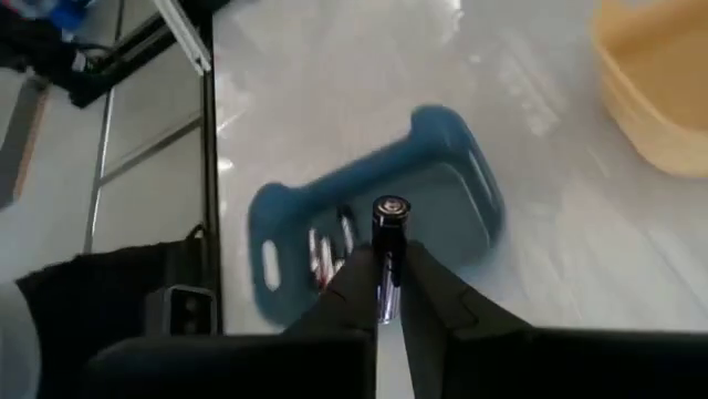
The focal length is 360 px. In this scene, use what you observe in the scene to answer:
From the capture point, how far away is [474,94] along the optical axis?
269 mm

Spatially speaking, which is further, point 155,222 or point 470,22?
point 155,222

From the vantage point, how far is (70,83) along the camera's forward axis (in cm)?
53.1

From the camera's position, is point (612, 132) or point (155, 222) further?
point (155, 222)

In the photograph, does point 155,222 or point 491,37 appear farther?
point 155,222

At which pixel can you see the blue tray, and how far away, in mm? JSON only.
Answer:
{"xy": [437, 200], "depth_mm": 246}

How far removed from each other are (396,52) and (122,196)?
140.6 cm

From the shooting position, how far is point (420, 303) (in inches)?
2.88

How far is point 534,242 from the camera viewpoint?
21.5 cm

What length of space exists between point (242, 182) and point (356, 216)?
0.137 meters

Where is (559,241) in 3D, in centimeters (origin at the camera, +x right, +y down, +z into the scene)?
(12.2, 2.4, 20.9)

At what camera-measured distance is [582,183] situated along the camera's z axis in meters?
0.215

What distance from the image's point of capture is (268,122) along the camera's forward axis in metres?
0.361

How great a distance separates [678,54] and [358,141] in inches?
8.32

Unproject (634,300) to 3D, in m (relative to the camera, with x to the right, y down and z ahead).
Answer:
(0.147, 0.053, 0.185)

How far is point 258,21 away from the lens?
438mm

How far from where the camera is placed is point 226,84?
41.7cm

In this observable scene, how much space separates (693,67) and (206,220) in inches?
14.96
